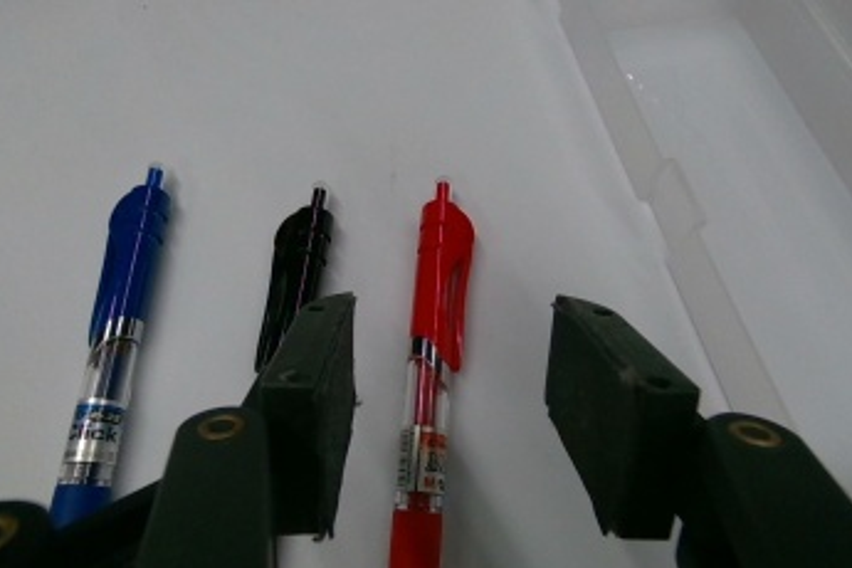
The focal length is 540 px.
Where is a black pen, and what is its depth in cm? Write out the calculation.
Location: (302, 233)
Edge pixels: (274, 275), (317, 282)
Size in the image = √((317 − 274)² + (282 − 275)²) = 44 px
Actual size ≈ 1.3 cm
Depth = focal length × actual size / size in the image = 540 × 1.3 / 44 = 16.0 cm
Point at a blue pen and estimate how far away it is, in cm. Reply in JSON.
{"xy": [144, 208], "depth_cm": 16.0}
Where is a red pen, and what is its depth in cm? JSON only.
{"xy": [445, 240], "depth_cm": 15.5}
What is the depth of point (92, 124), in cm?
18.6
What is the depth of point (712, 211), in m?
0.169
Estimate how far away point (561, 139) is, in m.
0.181
